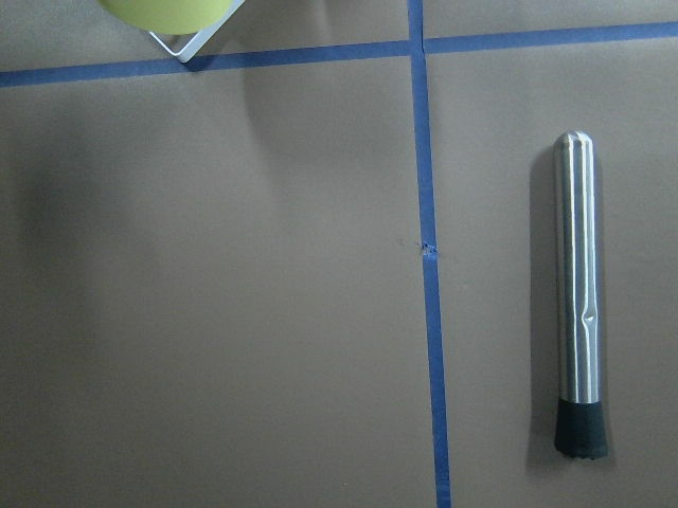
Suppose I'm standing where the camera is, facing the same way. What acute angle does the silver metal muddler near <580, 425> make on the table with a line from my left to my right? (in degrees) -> ~89°
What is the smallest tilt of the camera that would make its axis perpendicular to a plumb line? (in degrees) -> ~87°
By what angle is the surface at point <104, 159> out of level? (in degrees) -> ~0°
